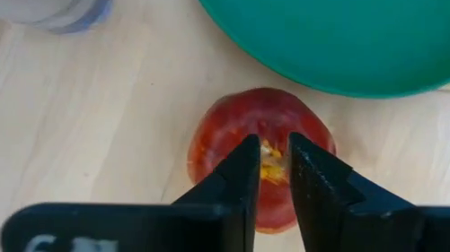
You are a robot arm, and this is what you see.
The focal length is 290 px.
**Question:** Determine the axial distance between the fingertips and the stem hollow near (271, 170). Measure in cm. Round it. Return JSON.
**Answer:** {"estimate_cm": 2}

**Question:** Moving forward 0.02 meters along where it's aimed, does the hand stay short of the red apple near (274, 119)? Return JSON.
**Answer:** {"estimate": true}

